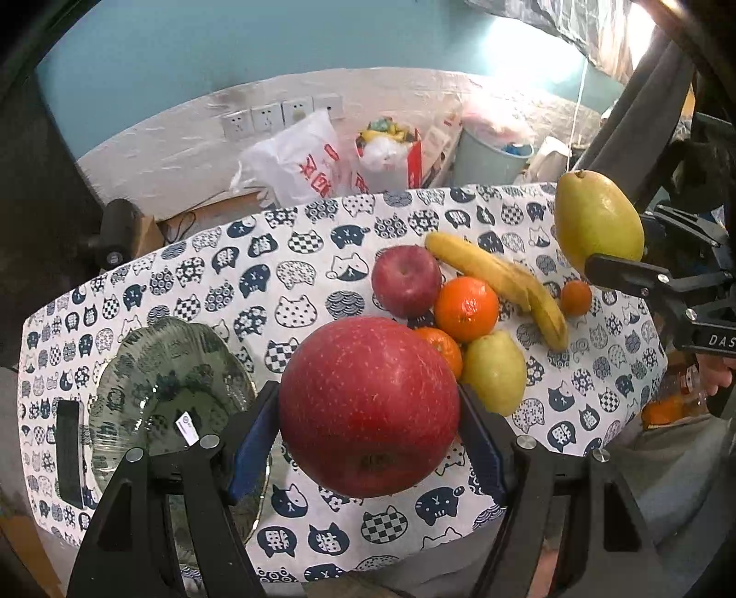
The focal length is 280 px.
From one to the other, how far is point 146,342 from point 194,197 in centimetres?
68.8

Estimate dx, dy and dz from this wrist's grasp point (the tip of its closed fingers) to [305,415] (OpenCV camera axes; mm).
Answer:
(-18, -4, -52)

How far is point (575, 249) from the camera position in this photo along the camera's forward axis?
0.405ft

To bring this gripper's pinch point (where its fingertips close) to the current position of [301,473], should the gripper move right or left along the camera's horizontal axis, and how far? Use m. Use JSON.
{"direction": "left", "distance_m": 0.055}

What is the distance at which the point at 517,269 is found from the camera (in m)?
0.313

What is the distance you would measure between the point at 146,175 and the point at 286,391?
3.058 feet

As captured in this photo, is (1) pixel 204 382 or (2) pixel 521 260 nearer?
(1) pixel 204 382

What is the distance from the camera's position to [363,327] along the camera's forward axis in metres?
0.094

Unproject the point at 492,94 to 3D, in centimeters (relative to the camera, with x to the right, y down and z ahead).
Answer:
(42.2, -71.9, 66.4)

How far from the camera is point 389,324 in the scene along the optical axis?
9.7 cm

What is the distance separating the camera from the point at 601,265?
110 mm

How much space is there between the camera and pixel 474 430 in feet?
0.276

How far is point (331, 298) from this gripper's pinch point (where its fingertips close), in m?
0.173

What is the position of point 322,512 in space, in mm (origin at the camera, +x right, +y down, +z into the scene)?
(-37, 171, 193)

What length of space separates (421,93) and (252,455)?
0.916 m

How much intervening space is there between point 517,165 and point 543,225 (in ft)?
1.425

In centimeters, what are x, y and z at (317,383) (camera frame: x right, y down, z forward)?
(-1.4, 2.1, 8.0)

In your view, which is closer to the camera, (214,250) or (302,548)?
(302,548)

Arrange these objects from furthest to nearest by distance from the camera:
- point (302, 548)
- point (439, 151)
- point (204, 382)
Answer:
point (439, 151) > point (204, 382) > point (302, 548)

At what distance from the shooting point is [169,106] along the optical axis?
451 millimetres

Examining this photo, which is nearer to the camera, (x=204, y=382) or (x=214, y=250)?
(x=204, y=382)

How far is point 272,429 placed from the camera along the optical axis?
0.298 feet

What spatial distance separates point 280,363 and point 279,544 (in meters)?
0.177

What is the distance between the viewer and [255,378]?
0.811 ft

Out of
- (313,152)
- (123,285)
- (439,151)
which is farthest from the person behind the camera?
(439,151)

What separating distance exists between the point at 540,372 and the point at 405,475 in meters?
0.278

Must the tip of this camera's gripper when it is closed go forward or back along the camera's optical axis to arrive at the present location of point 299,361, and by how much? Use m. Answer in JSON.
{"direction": "back", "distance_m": 0.040}
